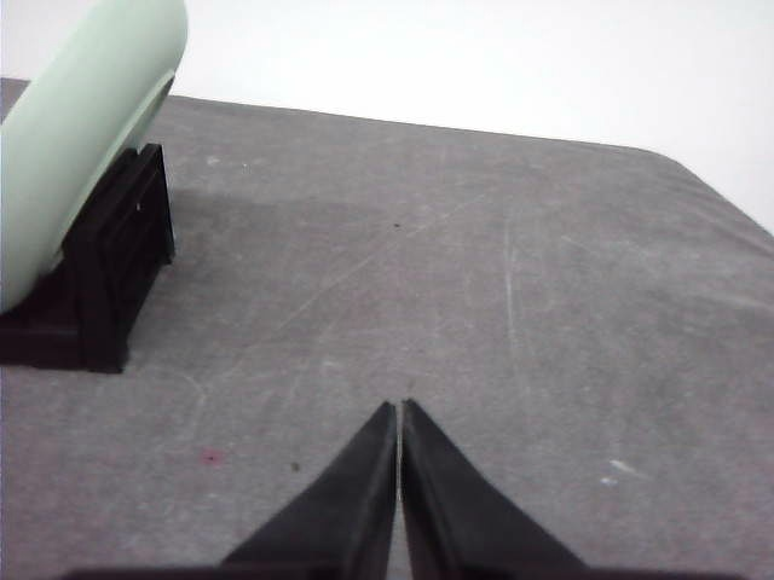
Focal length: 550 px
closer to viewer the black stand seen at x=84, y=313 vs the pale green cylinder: pale green cylinder
